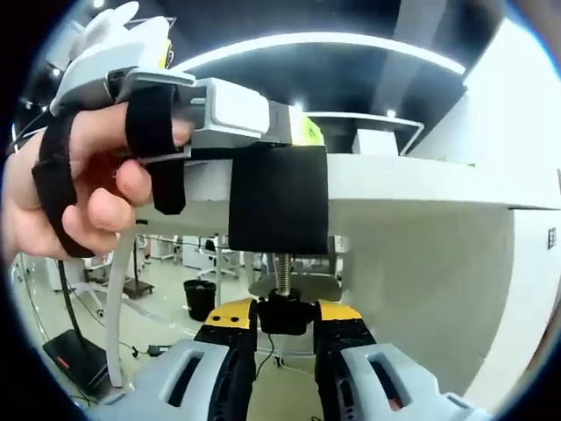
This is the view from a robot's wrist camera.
> Find the distance between the spot at pixel column 404, row 75 and the camera. Answer in a sentence.
The picture puts the spot at pixel column 404, row 75 at a depth of 1.741 m.
> Does the camera see the spot at pixel column 343, row 163 at a greater distance than the spot at pixel column 213, row 327? True or false?
true
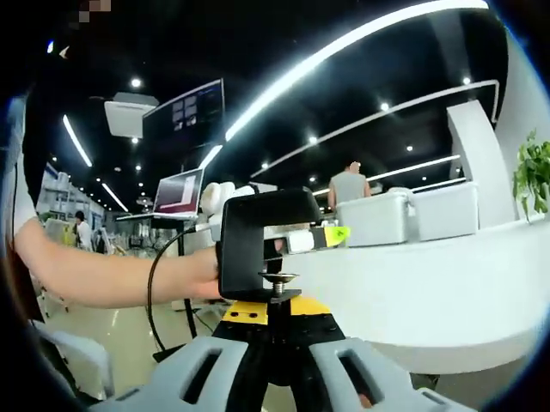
> Find the distance between the black C-clamp fixture seen at column 257, row 240 and the camera. Answer in a sentence.
The picture puts the black C-clamp fixture seen at column 257, row 240 at a depth of 0.124 m.
> Does the camera see the spot at pixel column 243, row 56 at a greater distance than the spot at pixel column 285, row 184? True or false?
false
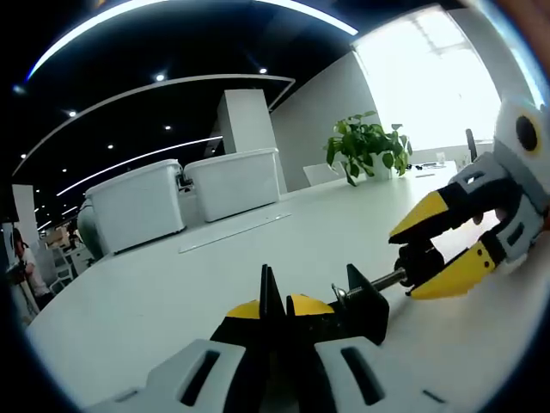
> Find the distance between the black fixture seen at column 357, row 303 and the camera. Answer in a sentence.
The picture puts the black fixture seen at column 357, row 303 at a depth of 0.084 m.
> Does the camera see the white tabletop seen at column 172, row 284 at a greater distance than the spot at pixel column 295, row 78? True or false?
false
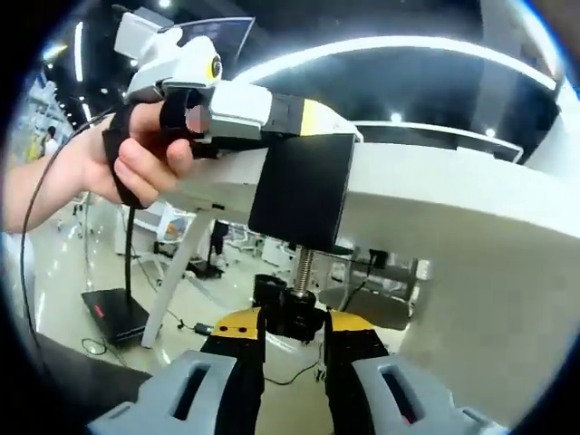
> Find the distance between the white desk seen at column 435, row 195 and the camera. Answer in a sentence.
The picture puts the white desk seen at column 435, row 195 at a depth of 0.057 m.
> Does the camera see the black clamp fixture seen at column 304, row 190 at a greater distance than the desk leg seen at column 170, row 288? True or false?
false
